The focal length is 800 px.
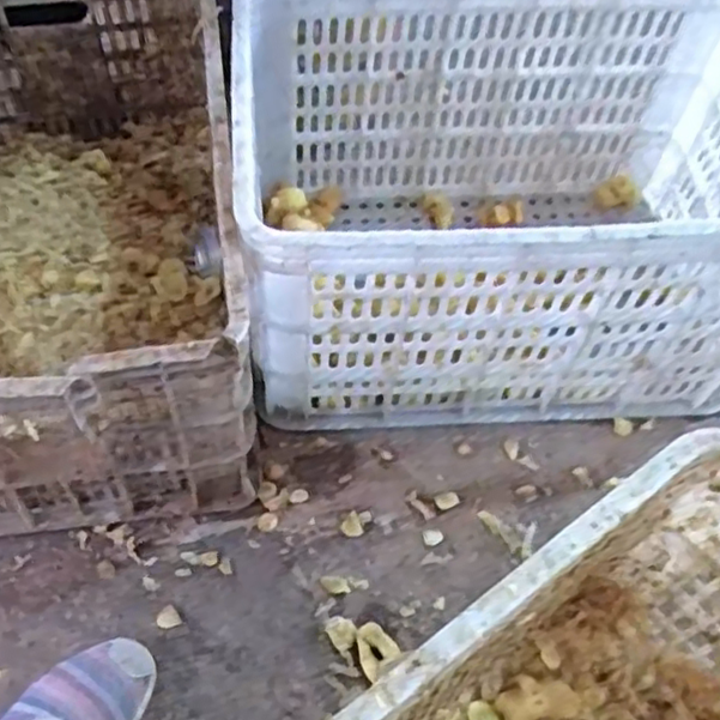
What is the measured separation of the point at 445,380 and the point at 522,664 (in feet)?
0.886

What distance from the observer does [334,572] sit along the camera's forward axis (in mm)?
734

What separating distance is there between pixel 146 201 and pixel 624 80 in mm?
551

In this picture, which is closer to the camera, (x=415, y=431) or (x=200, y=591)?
(x=200, y=591)

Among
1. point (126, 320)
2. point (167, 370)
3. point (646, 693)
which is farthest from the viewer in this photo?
point (126, 320)

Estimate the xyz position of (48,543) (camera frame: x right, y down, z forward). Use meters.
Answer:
(-0.295, 0.173, 0.723)

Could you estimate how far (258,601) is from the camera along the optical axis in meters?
0.711

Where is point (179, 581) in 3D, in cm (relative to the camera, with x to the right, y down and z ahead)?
(-16.9, 20.6, 71.7)

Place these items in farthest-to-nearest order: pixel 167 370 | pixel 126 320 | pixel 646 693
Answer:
pixel 126 320 → pixel 646 693 → pixel 167 370

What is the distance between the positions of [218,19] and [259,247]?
28.3cm

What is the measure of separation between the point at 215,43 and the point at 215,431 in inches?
14.15

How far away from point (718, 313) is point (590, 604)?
10.90 inches

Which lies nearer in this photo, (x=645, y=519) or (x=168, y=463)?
(x=645, y=519)

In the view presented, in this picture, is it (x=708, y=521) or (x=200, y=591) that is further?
(x=200, y=591)

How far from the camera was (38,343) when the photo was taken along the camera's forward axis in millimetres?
757

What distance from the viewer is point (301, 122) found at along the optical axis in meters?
0.928

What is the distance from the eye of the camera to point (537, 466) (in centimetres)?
82.0

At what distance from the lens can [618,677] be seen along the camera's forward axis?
633mm

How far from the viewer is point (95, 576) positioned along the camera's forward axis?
28.04 inches

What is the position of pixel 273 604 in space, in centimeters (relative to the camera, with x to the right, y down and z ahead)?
(-8.0, 22.4, 71.1)

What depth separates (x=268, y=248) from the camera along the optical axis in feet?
1.978

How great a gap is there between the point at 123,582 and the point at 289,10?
582 millimetres

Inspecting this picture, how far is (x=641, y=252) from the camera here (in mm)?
638
